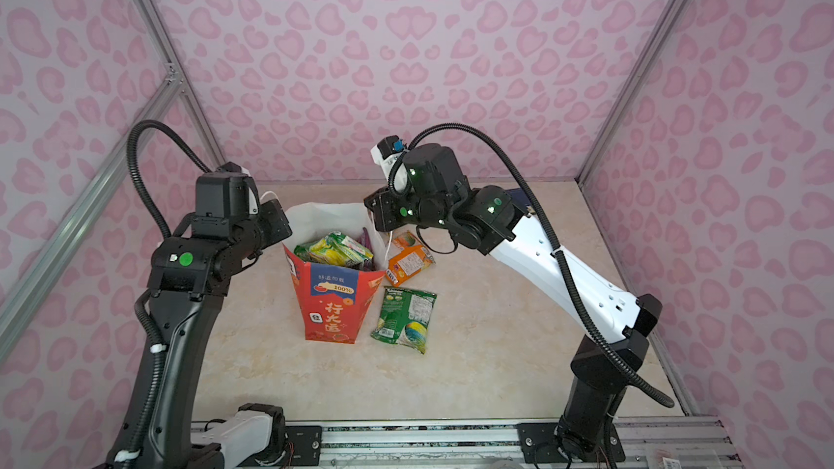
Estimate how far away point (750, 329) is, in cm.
71.7
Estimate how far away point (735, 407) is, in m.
0.74
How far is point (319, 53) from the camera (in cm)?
93.8
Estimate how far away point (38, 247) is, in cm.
58.9
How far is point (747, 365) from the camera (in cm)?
72.4
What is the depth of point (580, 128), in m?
1.12
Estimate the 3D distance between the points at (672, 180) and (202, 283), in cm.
104.5
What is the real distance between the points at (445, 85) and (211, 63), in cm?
61.3
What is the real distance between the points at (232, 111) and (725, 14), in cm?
117.4
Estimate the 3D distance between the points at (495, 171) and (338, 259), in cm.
70.7
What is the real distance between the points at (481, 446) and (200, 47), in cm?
111.8
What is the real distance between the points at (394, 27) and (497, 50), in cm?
27.1
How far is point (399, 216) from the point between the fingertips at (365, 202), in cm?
11.6
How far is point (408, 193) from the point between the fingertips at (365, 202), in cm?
13.3
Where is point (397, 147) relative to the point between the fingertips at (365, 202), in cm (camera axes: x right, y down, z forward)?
5.7, -8.2, -10.5
